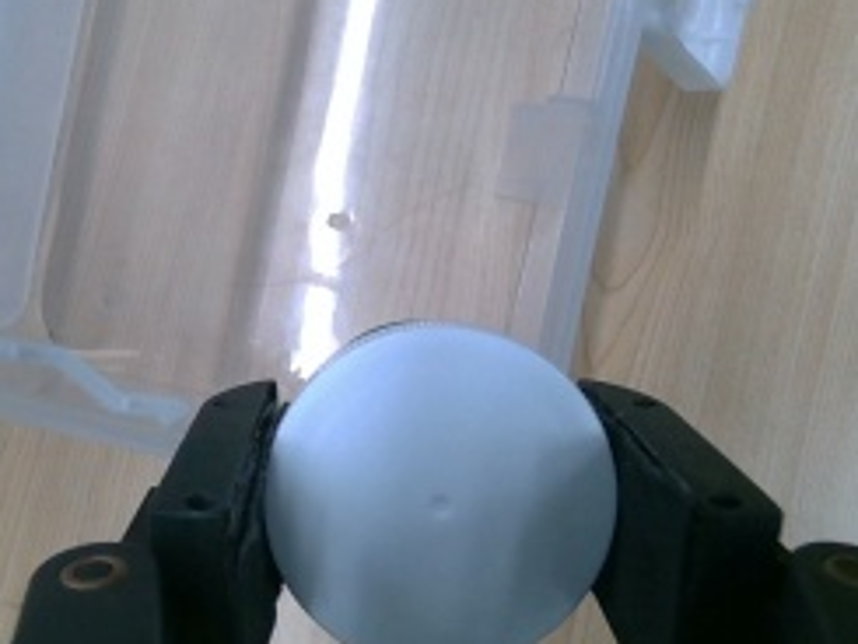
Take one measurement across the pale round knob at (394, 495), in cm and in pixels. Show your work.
Physical size ≈ 4.0 cm
Edges: (267, 495), (614, 495)
Size in pixels = 614 - 267 = 347 px
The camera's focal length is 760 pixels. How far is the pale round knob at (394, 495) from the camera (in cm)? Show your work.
Depth = focal length · physical size / size in pixels = 760 · 4.0 / 347 = 8.8 cm
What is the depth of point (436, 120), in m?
0.266
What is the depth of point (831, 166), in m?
0.252
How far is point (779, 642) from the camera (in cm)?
7.0
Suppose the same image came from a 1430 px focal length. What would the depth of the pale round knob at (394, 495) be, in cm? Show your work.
Depth = focal length · physical size / size in pixels = 1430 · 4.0 / 347 = 16.5 cm
